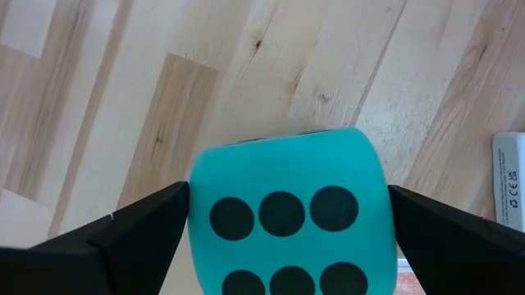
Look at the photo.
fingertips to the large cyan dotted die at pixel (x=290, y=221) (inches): 0.5
